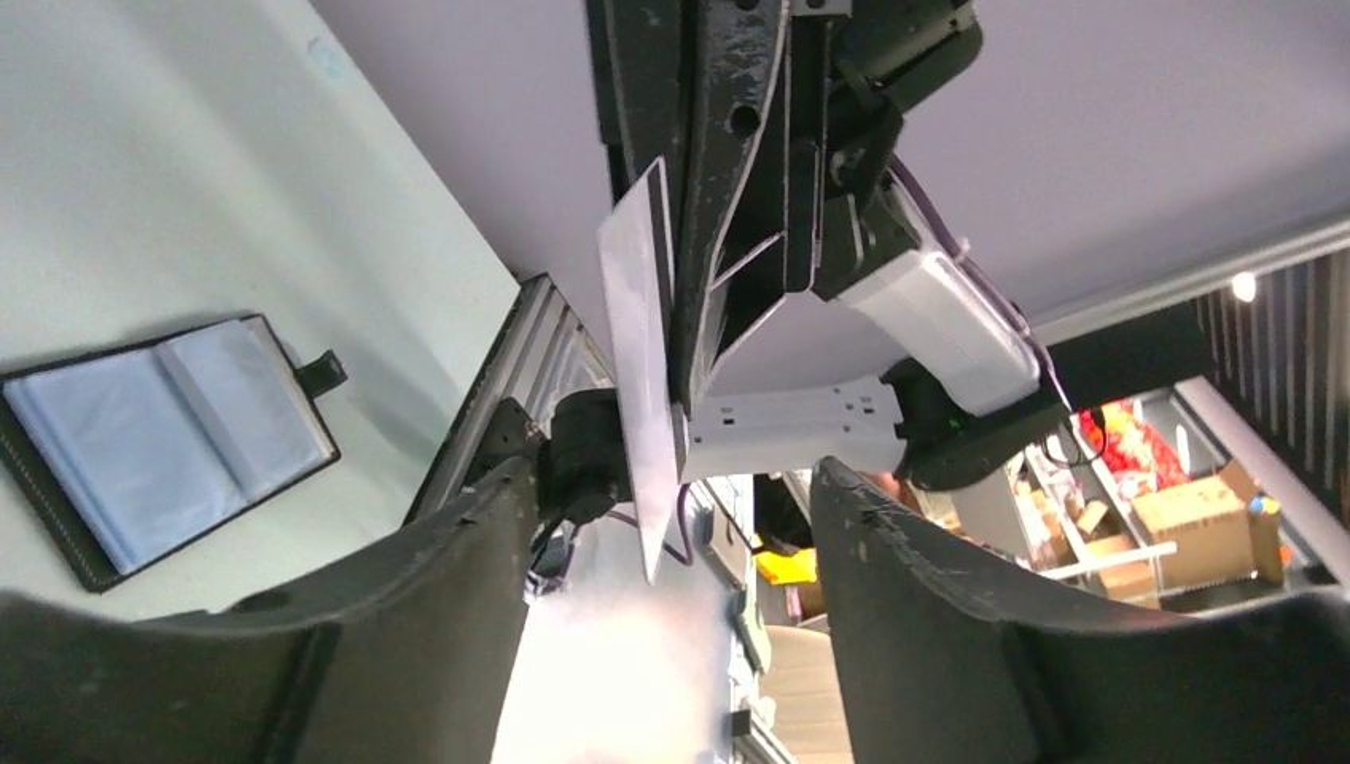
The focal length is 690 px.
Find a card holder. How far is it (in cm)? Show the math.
Location: (161, 430)
Edge pixels: (28, 498), (283, 354)
Apparent size = √((283 - 28)² + (498 - 354)²) = 293 px
Actual size ≈ 14.9 cm
Depth = focal length × actual size / apparent size = 690 × 14.9 / 293 = 35.1 cm
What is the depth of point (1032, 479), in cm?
409.8
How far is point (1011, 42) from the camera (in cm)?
60.7
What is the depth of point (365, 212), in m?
0.556
